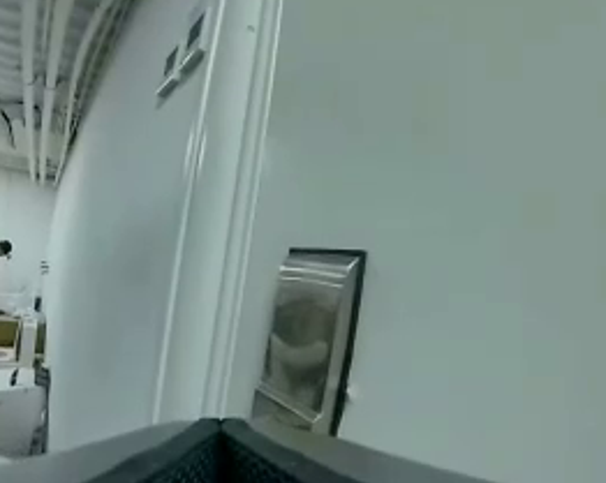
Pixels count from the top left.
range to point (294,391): 22 centimeters
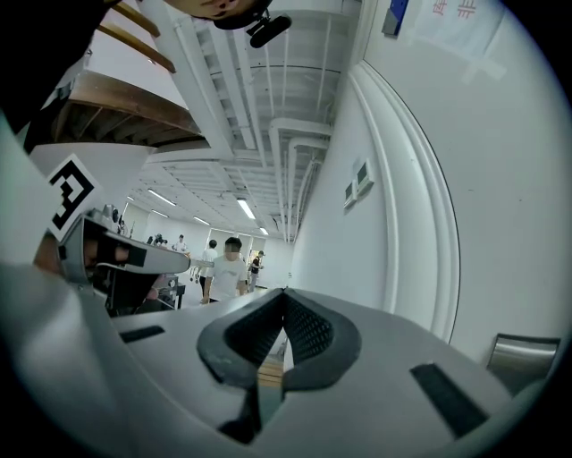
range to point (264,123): 125 centimeters
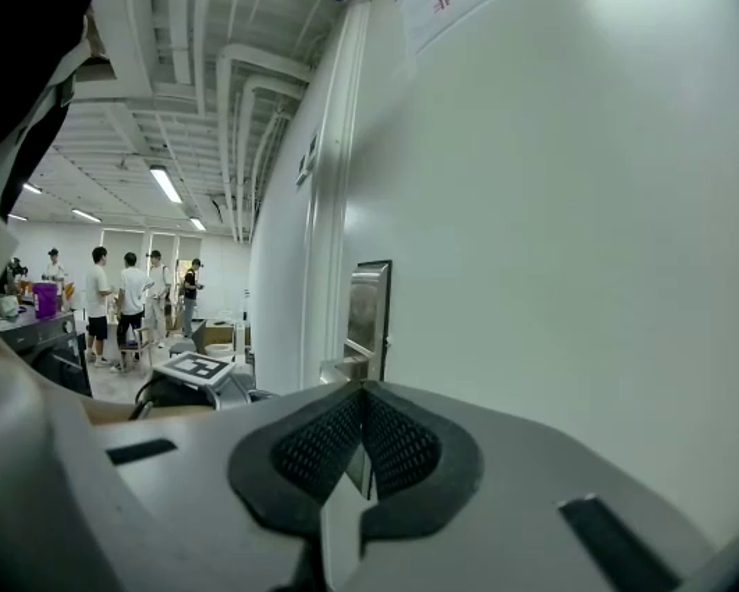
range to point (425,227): 18 centimeters
